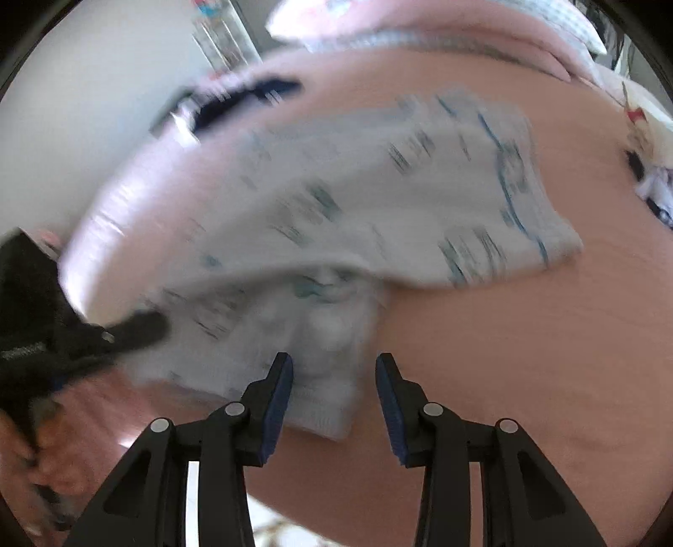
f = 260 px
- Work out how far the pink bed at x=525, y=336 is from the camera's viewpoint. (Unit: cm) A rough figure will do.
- 12 centimeters
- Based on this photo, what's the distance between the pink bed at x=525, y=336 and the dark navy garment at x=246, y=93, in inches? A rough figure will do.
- 23 inches
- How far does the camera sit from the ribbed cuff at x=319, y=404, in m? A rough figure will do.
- 0.13 meters
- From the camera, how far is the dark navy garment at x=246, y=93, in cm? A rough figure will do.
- 39 centimeters
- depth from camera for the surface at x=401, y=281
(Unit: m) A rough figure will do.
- 0.15 meters
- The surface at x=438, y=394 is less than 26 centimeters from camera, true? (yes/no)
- yes
